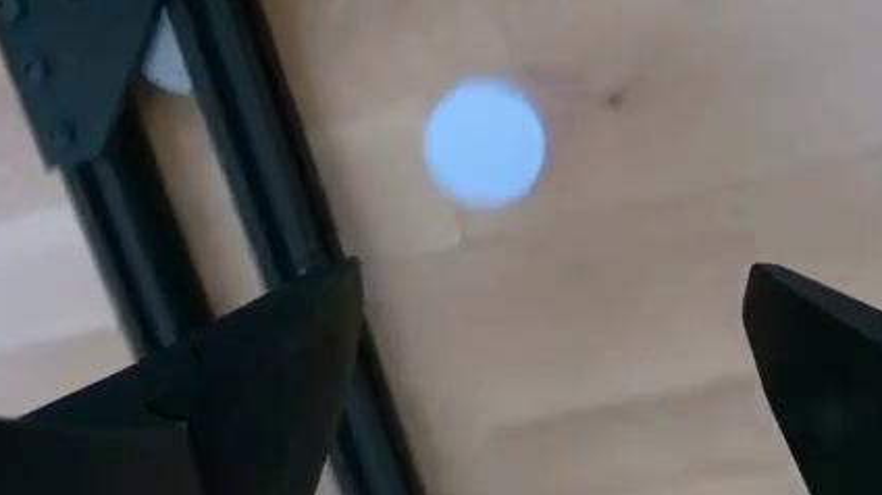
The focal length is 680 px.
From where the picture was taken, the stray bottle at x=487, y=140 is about 14 cm away.
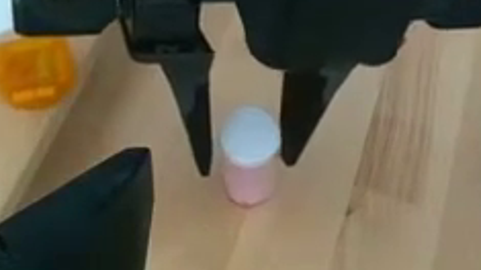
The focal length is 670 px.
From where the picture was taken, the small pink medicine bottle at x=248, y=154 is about 28 cm away.
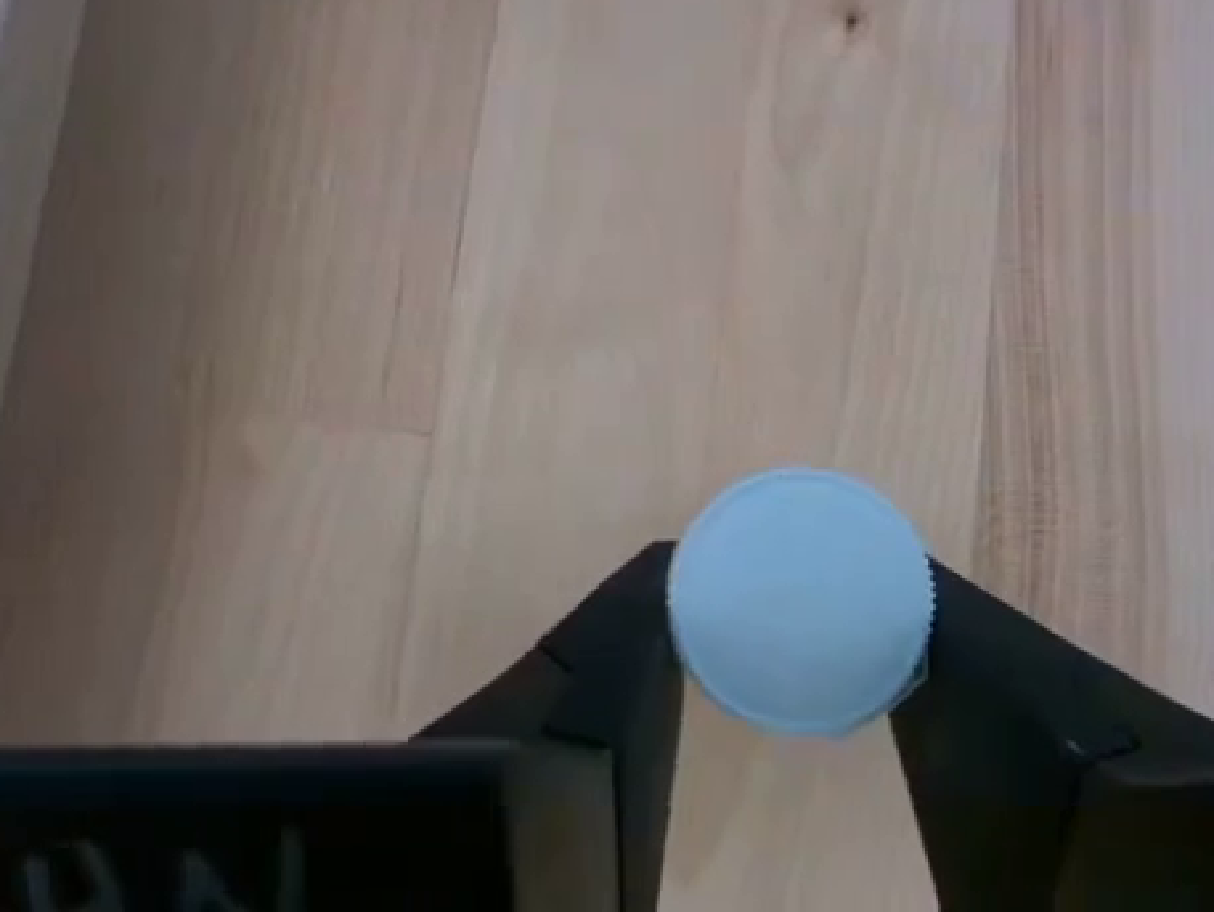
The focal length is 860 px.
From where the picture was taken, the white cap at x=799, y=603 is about 9 cm away.
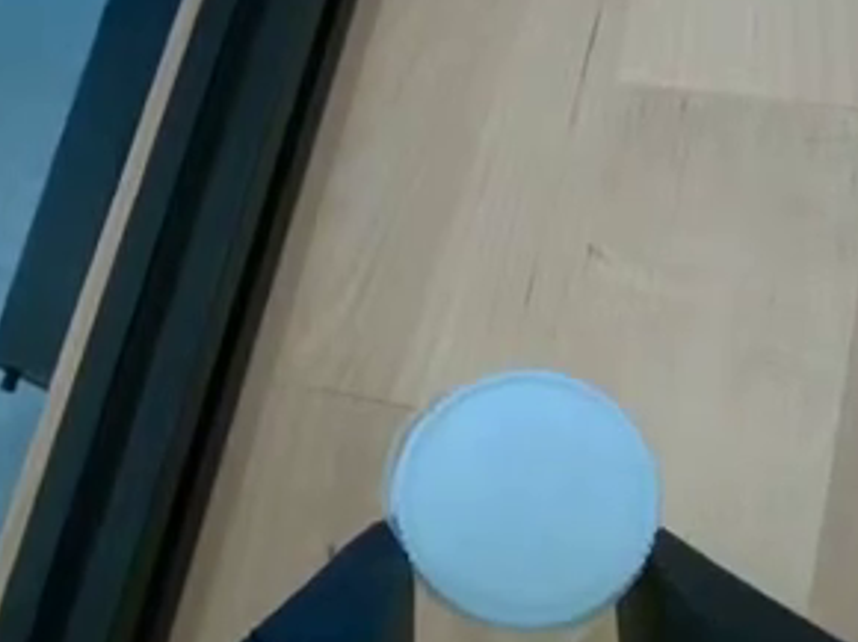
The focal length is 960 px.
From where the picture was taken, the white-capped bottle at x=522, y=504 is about 10 cm away.
